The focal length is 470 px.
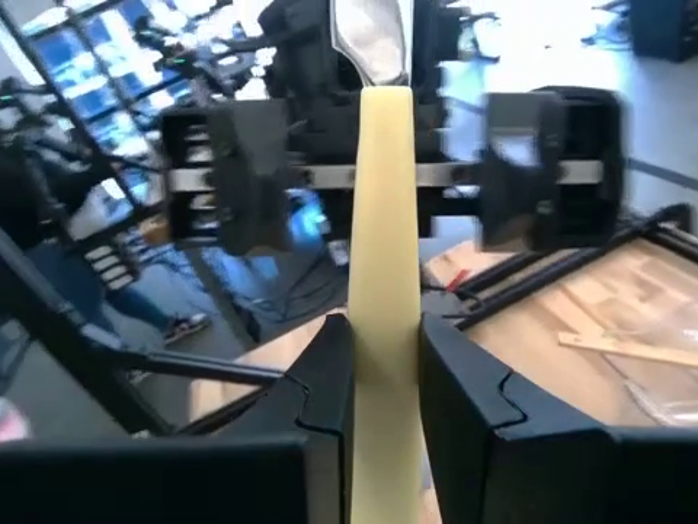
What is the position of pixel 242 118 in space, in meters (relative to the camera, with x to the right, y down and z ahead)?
(-0.038, -0.051, 0.167)

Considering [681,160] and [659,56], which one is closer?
[681,160]

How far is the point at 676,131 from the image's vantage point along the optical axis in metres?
2.340

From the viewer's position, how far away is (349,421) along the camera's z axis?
0.225 feet

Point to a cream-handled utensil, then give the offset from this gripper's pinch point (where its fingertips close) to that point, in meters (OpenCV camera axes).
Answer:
(384, 262), offset (-0.002, -0.018, -0.006)

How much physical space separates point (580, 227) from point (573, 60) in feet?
13.331

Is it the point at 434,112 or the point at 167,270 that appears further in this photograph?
the point at 167,270

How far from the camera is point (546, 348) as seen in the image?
59.6 centimetres

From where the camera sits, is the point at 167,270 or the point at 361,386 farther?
the point at 167,270

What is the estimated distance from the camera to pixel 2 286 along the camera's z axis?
1.507ft

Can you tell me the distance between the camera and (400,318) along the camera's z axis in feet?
0.325

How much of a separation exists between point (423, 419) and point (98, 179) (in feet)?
6.044

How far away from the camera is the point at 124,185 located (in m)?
1.646

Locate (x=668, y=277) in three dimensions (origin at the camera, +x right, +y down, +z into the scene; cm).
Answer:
(41.3, 2.0, 60.8)

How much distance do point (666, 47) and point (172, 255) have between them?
319.7cm

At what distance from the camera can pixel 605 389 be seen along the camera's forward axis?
1.711ft

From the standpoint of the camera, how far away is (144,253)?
168.0 cm

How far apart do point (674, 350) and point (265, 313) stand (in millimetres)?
1567
